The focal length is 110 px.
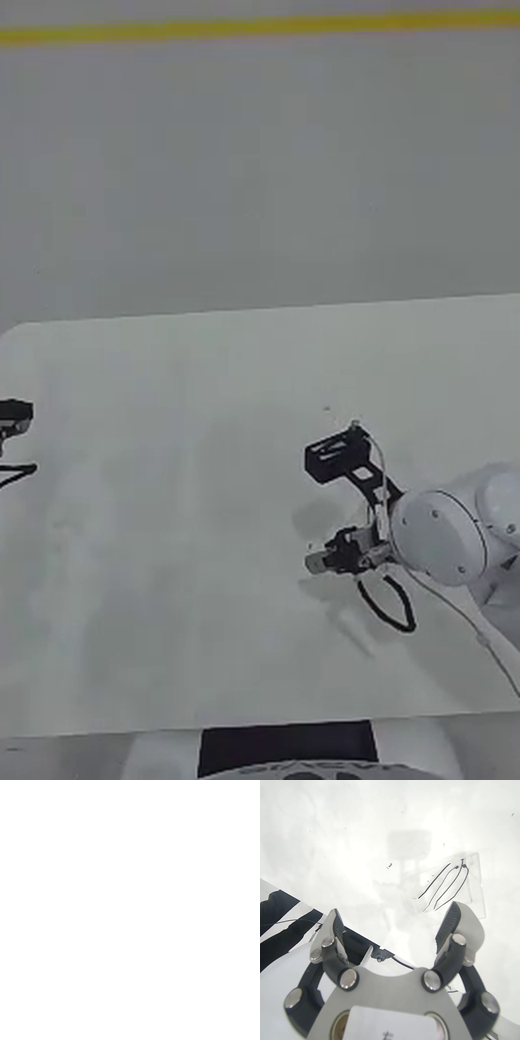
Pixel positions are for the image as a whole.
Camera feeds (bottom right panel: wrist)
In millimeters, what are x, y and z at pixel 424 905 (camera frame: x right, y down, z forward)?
(67, -11, 209)

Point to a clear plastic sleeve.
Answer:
(473,888)

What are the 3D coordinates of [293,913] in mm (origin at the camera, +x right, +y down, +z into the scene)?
(-1196, 27, 1389)

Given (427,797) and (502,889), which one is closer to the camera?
(427,797)

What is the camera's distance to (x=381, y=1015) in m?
0.05

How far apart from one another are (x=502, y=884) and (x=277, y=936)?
1.10m

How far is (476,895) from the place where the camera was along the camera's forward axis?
0.578 ft

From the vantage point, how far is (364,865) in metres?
0.20

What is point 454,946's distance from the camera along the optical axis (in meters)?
0.07

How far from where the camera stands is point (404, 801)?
0.14 m

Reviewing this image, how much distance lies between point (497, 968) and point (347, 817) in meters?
0.40

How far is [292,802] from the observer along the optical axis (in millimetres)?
181

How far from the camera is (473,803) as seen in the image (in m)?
0.12

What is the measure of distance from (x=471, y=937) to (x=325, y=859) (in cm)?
26.8

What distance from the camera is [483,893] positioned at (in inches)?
6.79

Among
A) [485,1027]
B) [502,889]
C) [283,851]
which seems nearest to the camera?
[485,1027]

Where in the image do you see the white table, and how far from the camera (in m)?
[322, 828], 0.190 m

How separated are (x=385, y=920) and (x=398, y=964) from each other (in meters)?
1.17

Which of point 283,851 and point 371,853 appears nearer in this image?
point 371,853
